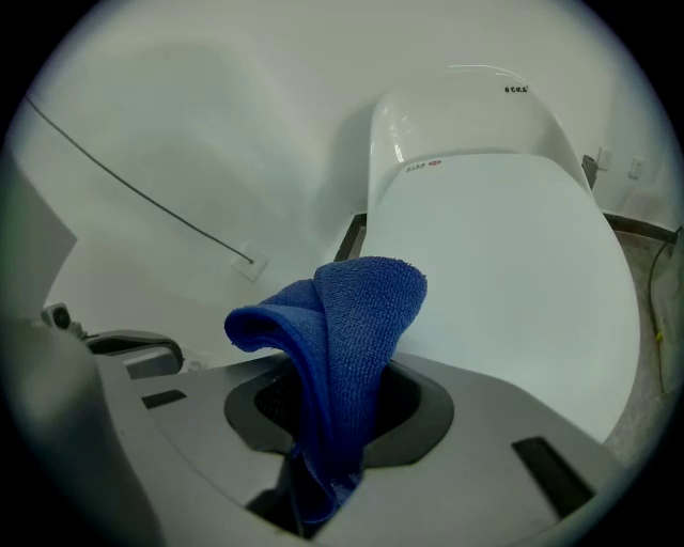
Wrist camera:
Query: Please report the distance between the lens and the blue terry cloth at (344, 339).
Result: 72 millimeters
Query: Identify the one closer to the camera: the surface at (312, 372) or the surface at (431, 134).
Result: The surface at (312, 372)
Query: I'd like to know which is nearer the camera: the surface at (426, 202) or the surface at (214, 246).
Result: The surface at (426, 202)
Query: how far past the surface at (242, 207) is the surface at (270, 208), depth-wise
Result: 82 millimeters
